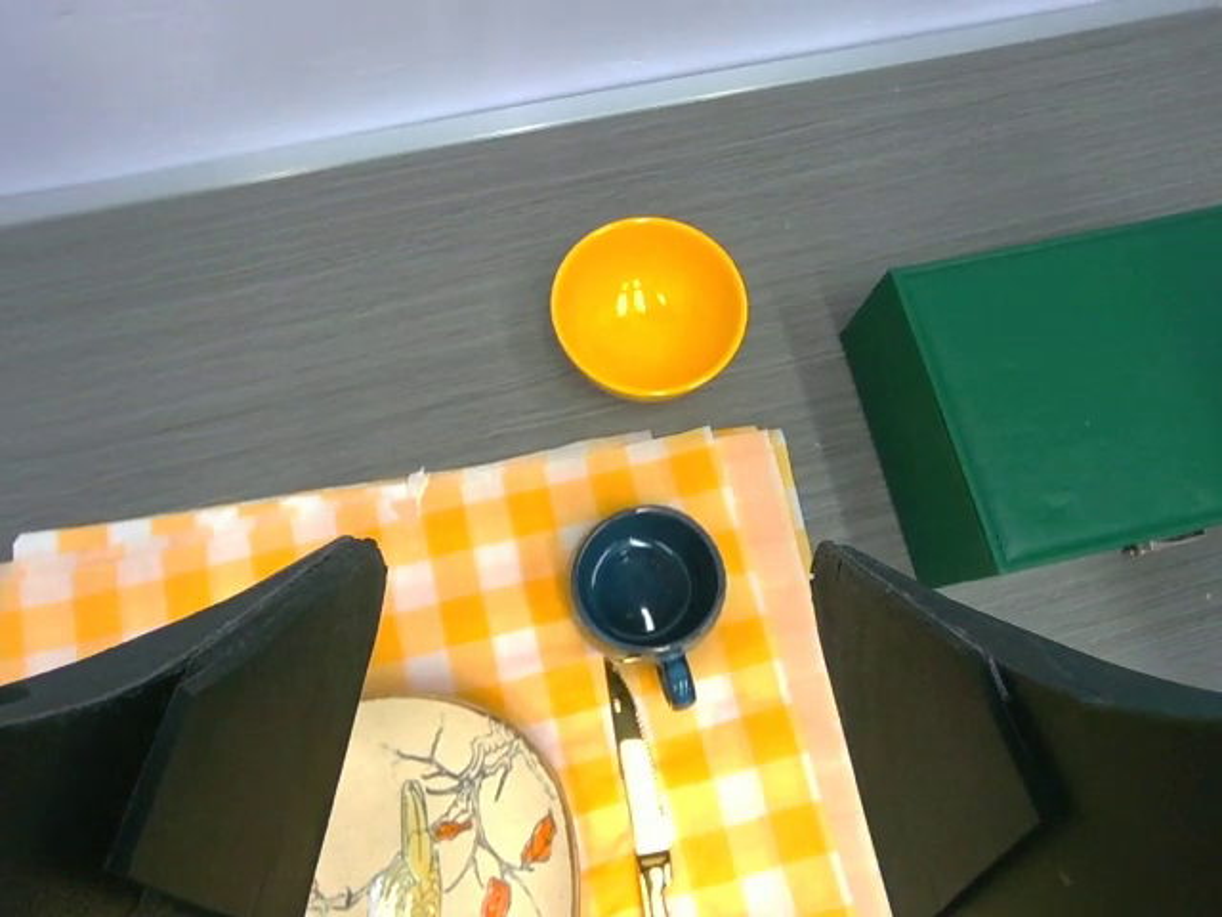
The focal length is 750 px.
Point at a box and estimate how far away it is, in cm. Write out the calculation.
Location: (1037, 381)
Edge pixels: (1026, 248), (1086, 555)
Apparent size = sqrt((1086 - 1026)^2 + (555 - 248)^2) = 313 px
Actual size ≈ 17.0 cm
Depth = focal length * actual size / apparent size = 750 * 17.0 / 313 = 40.7 cm
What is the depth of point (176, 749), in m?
0.077
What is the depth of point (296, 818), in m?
0.107
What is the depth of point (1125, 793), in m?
0.061
